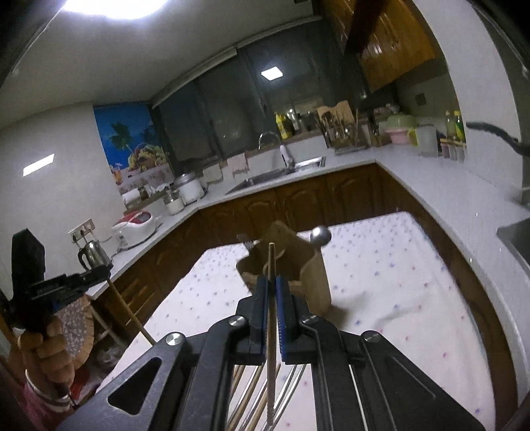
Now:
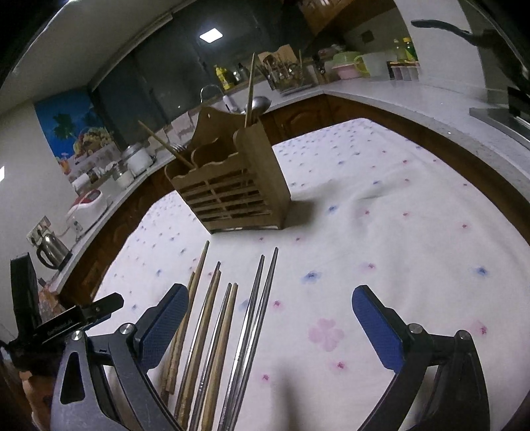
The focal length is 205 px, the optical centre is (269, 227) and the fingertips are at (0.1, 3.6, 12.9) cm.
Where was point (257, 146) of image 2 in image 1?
[315, 274]
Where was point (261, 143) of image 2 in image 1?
[318, 270]
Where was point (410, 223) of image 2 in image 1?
[407, 346]
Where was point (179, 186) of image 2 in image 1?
[246, 279]
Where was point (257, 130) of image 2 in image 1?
[317, 261]
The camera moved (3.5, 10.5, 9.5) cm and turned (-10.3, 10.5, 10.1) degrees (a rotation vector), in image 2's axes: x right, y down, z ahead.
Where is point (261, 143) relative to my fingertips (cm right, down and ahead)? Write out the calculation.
In image 1: (318, 270)
Lens distortion: too large to triangulate
Depth ≈ 23.8 cm
Right of the camera ≈ -0.9 cm
Down from the camera ≈ -10.4 cm
Offset = (right, down, depth) − fingertips = (-0.9, -10.4, 23.8) − (0.1, 3.6, 12.9) = (-1.0, -14.0, 10.9) cm
Between the fingers? no
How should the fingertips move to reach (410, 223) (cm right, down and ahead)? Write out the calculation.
In image 1: (407, 346)
Lens distortion: too large to triangulate
Depth ≈ 18.4 cm
Right of the camera ≈ 15.4 cm
Down from the camera ≈ -0.4 cm
Offset = (right, down, depth) − fingertips = (15.4, -0.4, 18.4) − (0.1, 3.6, 12.9) = (15.3, -4.0, 5.5) cm
Between the fingers? no
